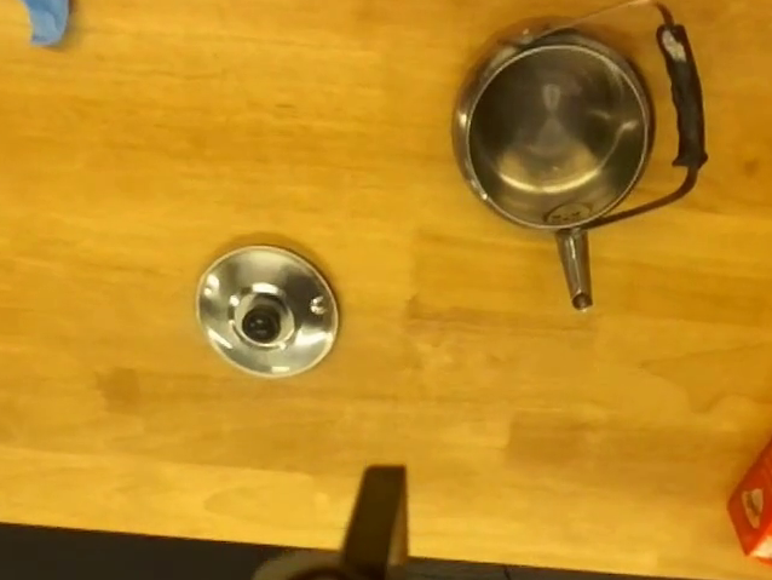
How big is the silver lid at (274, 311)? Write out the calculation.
Physical span ~ 9.3 cm
Opposite edges: (197, 311), (336, 311)
Span in pixels = 336 - 197 = 139 px
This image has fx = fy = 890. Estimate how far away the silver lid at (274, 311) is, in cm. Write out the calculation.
Distance = focal length * physical span / span in pixels = 890 * 9.3 / 139 = 59.5 cm
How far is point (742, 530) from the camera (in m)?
0.643
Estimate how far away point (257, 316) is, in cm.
58.6
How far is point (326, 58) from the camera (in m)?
0.523
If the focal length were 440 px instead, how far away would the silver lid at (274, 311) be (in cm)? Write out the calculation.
Distance = focal length * physical span / span in pixels = 440 * 9.3 / 139 = 29.4 cm
